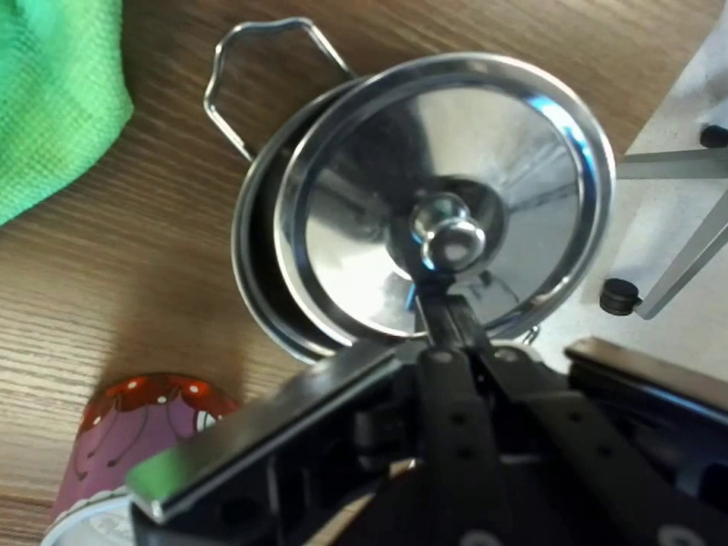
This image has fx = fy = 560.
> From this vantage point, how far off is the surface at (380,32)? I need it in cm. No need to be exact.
around 17 centimetres
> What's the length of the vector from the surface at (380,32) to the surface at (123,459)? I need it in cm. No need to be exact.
around 15 centimetres
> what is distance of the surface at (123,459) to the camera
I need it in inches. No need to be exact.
around 7 inches
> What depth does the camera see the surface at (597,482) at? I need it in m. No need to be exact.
around 0.08 metres
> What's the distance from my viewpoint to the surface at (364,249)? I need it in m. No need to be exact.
around 0.18 metres
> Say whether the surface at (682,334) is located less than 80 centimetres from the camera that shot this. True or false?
false
